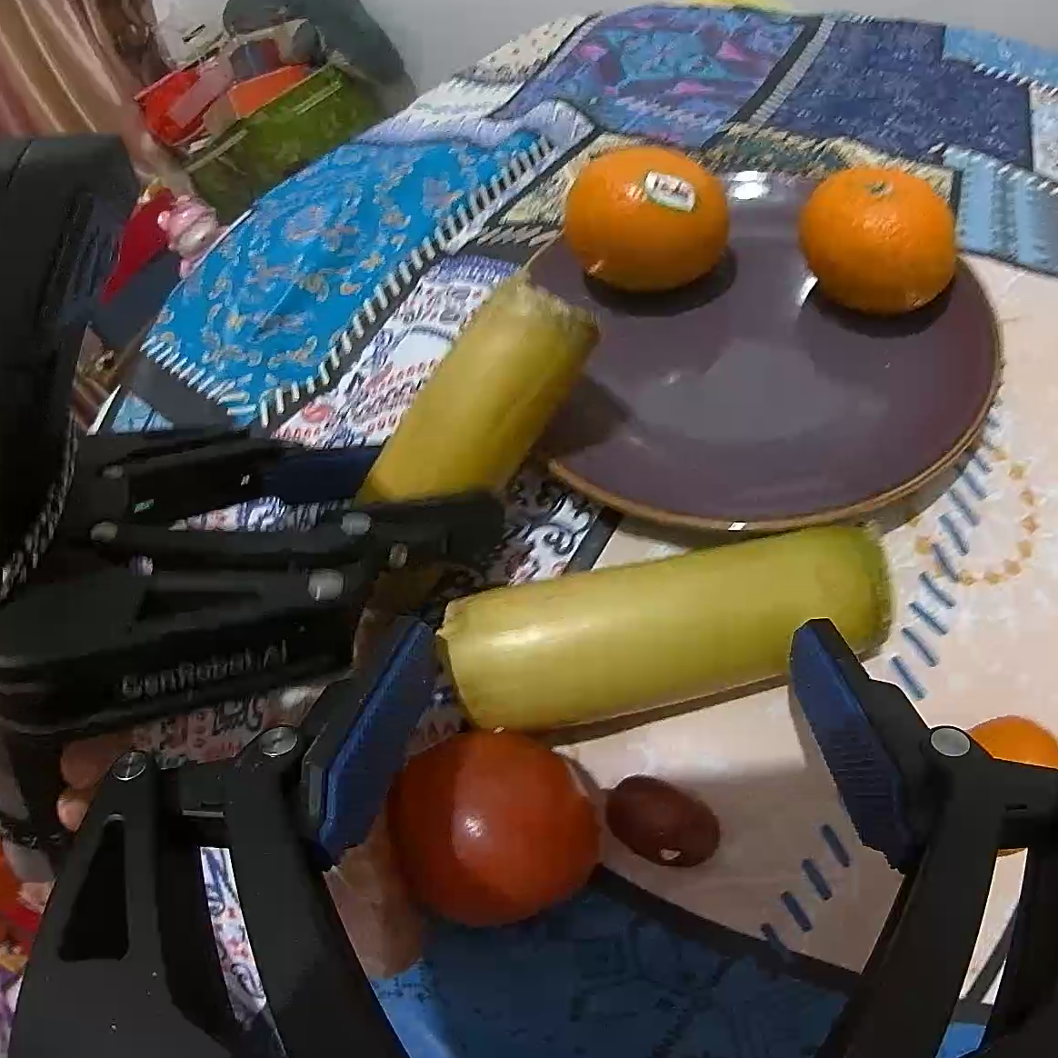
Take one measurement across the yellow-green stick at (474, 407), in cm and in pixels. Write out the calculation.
Actual span ≈ 3.6 cm
Opposite edges: (428, 377), (533, 447)
Span in pixels = √((533 − 428)² + (447 − 377)²) = 126 px
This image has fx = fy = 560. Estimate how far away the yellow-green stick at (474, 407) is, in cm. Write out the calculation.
Distance = focal length × actual span / span in pixels = 560 × 3.6 / 126 = 16.0 cm
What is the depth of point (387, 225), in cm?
30.1
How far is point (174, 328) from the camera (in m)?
0.28
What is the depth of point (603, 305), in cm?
22.6
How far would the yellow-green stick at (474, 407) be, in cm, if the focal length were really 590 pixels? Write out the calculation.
Distance = focal length × actual span / span in pixels = 590 × 3.6 / 126 = 16.9 cm
